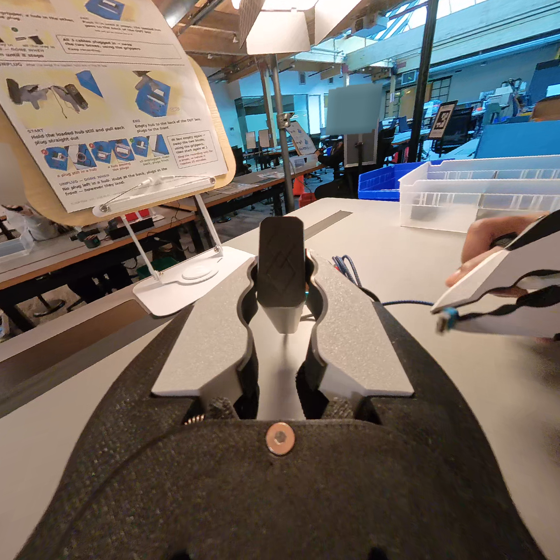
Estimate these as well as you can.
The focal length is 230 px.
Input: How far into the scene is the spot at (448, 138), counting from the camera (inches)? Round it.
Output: 164 inches
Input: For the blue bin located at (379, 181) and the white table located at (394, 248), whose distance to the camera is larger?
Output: The blue bin
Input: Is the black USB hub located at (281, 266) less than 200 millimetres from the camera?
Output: Yes
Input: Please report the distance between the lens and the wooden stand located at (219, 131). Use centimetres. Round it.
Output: 47 centimetres
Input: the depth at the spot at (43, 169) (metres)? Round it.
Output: 0.33 metres
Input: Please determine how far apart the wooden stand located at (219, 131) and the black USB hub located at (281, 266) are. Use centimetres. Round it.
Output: 48 centimetres
